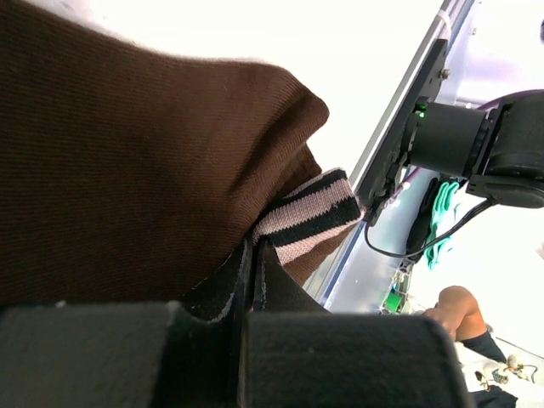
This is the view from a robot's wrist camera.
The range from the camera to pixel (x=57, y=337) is three centimetres.
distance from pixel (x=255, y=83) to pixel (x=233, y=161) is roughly three centimetres
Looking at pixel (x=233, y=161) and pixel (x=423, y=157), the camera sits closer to pixel (x=233, y=161).
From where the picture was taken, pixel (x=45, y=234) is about eight centimetres away.
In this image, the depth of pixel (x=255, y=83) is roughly twelve centimetres.
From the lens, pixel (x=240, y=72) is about twelve centimetres away.
